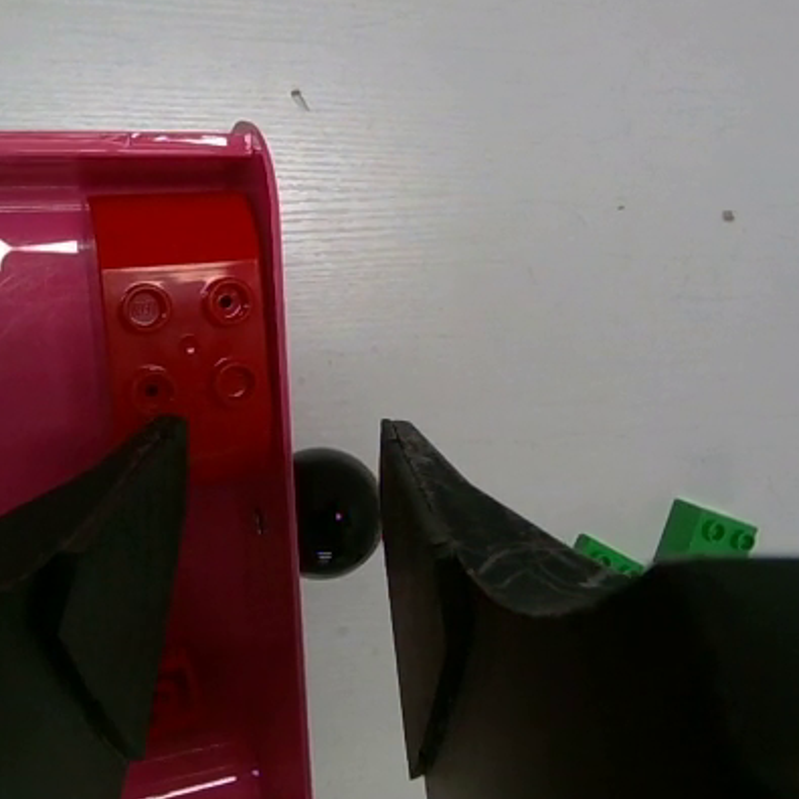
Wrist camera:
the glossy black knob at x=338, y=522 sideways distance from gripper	right: 1.2 cm
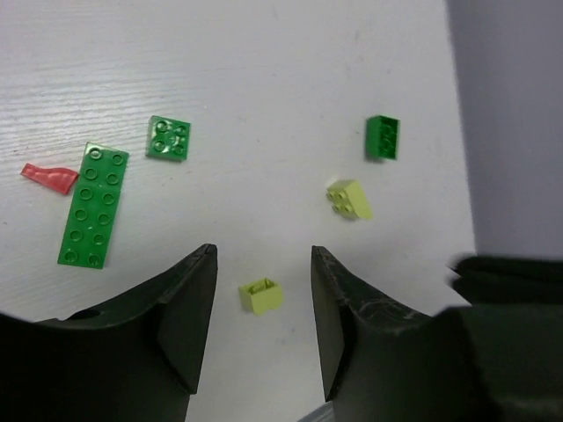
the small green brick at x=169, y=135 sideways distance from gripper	left: 8.3 cm
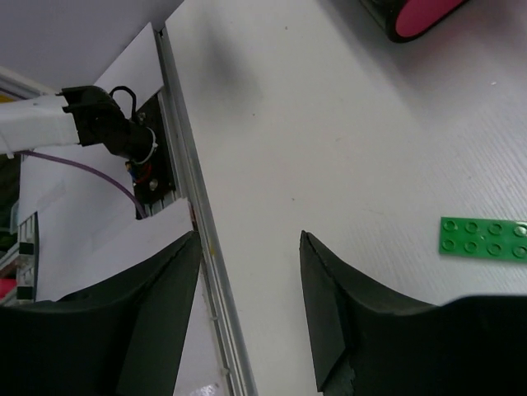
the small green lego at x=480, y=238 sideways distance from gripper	right: 18.2 cm
